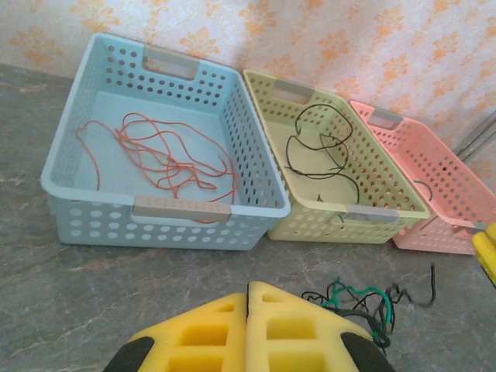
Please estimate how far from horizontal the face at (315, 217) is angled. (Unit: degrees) 80 deg
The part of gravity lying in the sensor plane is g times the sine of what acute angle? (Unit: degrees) 50 deg
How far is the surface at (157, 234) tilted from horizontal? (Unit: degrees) 85 deg
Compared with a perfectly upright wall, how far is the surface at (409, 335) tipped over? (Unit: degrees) 90 deg
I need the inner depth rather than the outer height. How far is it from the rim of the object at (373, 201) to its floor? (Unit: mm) 80 millimetres
